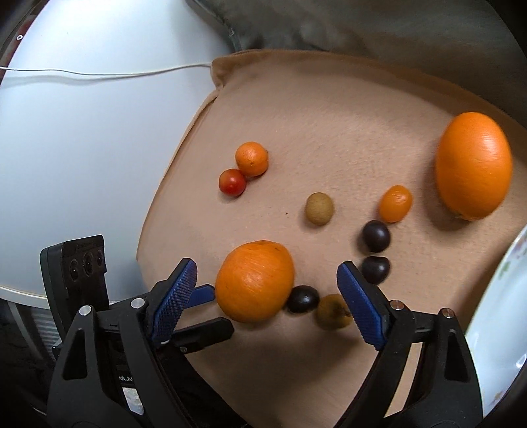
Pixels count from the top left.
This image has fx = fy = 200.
To pick up the cherry tomato at (233, 181), how wide is it across? Tell me briefly.

Something like 2.9 centimeters.

